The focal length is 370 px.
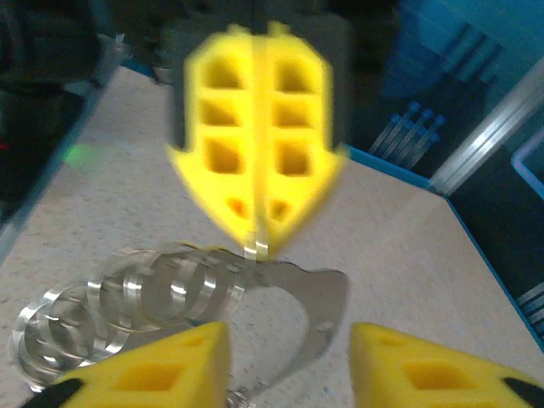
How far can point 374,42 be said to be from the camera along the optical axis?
137 millimetres

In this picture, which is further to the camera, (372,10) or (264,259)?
(372,10)

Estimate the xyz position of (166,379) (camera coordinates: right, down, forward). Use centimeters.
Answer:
(-2.1, 3.5, 7.2)

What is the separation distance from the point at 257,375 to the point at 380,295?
8.55 inches

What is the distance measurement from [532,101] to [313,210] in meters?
0.82

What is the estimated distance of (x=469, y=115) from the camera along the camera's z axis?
769 mm

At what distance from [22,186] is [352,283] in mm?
366

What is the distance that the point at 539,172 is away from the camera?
682 millimetres

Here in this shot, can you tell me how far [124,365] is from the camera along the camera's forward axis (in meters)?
0.07

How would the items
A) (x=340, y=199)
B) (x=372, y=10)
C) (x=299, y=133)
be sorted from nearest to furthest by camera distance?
(x=299, y=133) → (x=372, y=10) → (x=340, y=199)

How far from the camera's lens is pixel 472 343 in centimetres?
48.0

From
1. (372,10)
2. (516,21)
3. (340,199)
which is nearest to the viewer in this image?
(372,10)

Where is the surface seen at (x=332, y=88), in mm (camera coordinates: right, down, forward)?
(17, -33, 103)

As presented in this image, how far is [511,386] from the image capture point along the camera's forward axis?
59 millimetres

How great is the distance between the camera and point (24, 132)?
0.35 meters

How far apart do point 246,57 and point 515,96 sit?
0.83m

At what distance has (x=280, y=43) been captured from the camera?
103mm

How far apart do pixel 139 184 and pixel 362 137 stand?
52.9cm

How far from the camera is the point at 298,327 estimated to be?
1.209ft

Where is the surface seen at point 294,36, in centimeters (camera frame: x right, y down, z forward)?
(0.6, -4.8, 10.4)

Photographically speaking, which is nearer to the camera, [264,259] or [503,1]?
[264,259]

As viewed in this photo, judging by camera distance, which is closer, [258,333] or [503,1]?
[258,333]

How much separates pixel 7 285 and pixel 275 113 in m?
0.27
